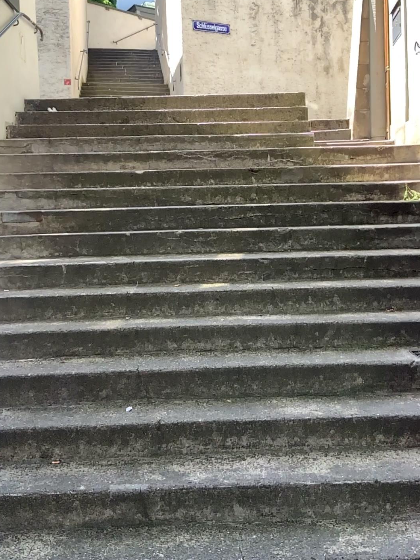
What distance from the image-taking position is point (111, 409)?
3.12 metres

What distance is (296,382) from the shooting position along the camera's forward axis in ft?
10.5

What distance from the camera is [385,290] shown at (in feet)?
12.5

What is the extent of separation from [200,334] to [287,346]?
0.48 metres

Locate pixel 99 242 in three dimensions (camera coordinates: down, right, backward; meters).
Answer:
(-0.26, -0.75, -4.38)

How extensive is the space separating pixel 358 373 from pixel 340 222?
1.52m

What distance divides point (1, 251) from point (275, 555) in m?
2.84

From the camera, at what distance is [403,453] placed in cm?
279

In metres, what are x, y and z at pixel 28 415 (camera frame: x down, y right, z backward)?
(0.64, -0.86, -3.09)

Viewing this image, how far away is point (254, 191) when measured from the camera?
4.91 m

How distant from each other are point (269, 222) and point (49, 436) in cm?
221

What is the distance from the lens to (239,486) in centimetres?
268

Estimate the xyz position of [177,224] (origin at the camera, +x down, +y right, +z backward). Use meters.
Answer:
(-0.39, -0.23, -4.51)

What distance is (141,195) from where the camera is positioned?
16.3 ft

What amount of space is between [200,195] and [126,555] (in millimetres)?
3002

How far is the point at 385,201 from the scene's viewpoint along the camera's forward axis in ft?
15.2

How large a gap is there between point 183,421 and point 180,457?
0.65ft

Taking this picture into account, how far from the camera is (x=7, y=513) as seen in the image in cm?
269
